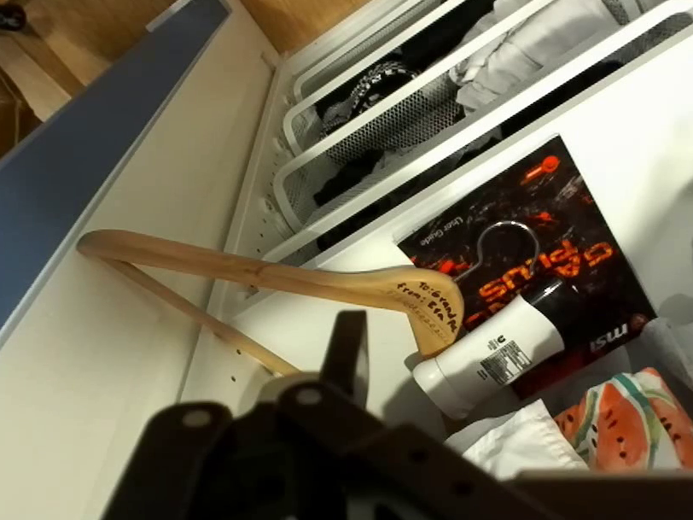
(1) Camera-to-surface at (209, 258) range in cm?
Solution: roughly 45.8 centimetres
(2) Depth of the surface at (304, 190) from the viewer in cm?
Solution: roughly 79.0 centimetres
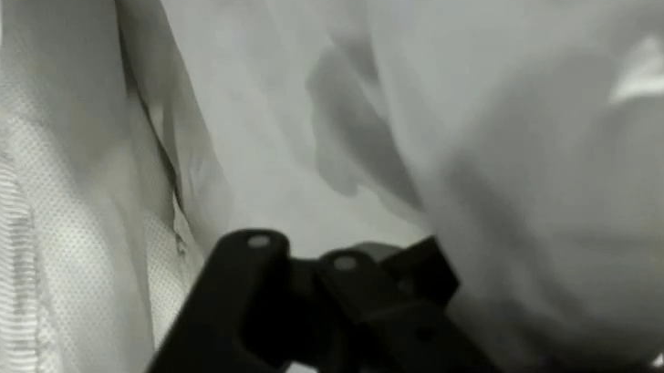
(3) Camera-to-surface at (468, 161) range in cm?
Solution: roughly 11.7 centimetres
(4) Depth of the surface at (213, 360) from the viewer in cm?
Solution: roughly 9.8 centimetres
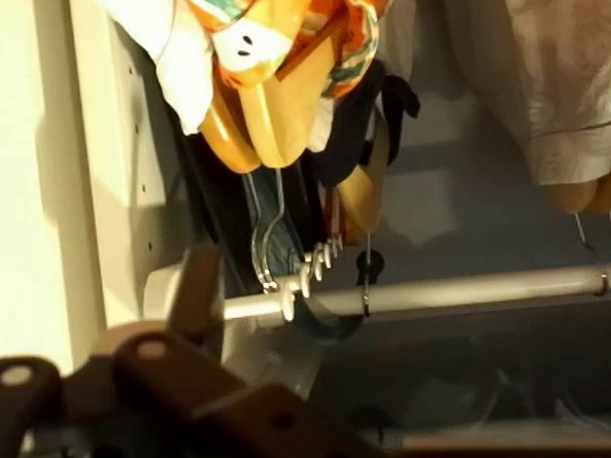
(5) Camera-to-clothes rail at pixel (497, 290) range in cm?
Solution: roughly 65.0 centimetres
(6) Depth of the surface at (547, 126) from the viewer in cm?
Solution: roughly 61.9 centimetres
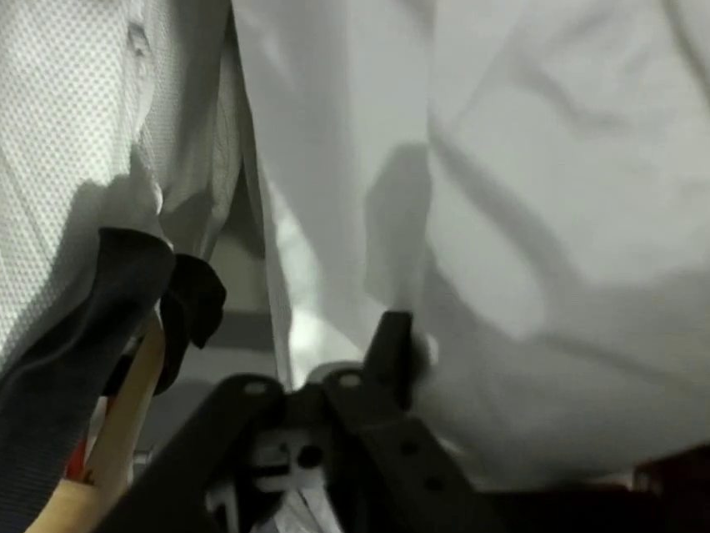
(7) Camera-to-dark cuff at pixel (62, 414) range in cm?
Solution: roughly 19.4 centimetres
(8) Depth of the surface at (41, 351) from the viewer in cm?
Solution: roughly 18.8 centimetres
